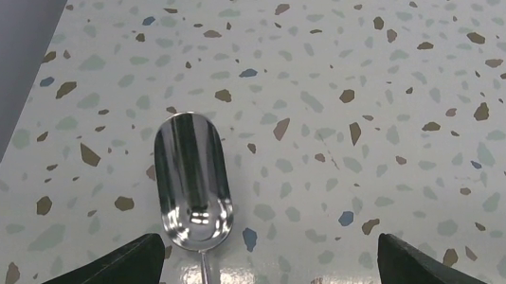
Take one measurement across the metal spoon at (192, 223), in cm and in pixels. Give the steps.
Physical size ≈ 5.4 cm
Edges: (165, 228), (233, 218)
Apparent size = sqrt((233 - 165)^2 + (228 - 218)^2) = 69 px
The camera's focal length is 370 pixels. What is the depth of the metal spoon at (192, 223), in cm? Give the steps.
Depth = focal length * physical size / apparent size = 370 * 5.4 / 69 = 29.0 cm
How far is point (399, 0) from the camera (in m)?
0.45
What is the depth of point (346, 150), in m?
0.36
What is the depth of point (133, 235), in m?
0.33
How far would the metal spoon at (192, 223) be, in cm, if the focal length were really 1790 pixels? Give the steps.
Depth = focal length * physical size / apparent size = 1790 * 5.4 / 69 = 140.1 cm
